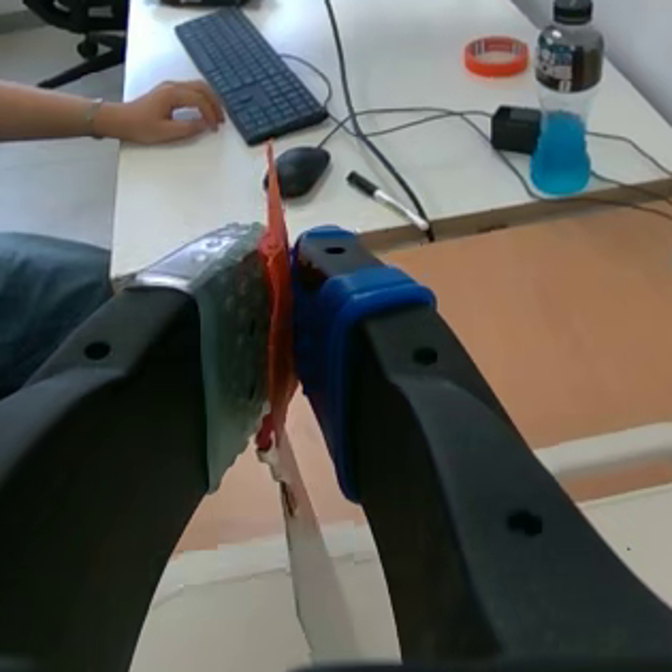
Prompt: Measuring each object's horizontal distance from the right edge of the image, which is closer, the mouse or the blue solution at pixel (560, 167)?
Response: The blue solution

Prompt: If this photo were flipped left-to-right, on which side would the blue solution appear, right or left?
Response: Left

